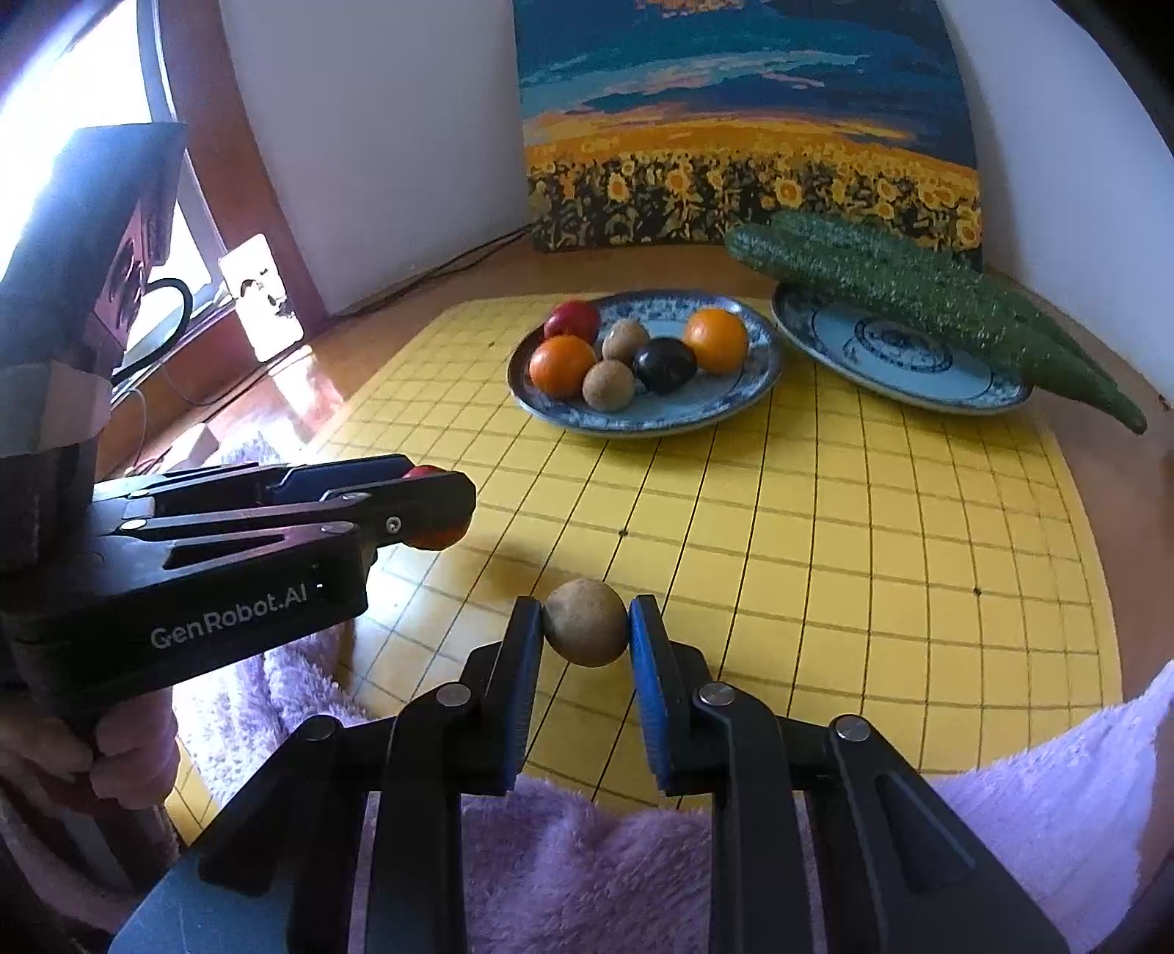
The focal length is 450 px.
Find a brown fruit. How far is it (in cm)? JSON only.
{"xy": [585, 614], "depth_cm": 11.0}
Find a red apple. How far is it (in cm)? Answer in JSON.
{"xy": [577, 319], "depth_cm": 23.9}
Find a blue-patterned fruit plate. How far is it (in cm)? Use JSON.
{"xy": [706, 398], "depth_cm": 20.9}
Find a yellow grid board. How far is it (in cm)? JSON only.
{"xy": [850, 551], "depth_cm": 14.4}
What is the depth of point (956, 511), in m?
0.14
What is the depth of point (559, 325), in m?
0.24
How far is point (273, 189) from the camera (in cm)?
35.9
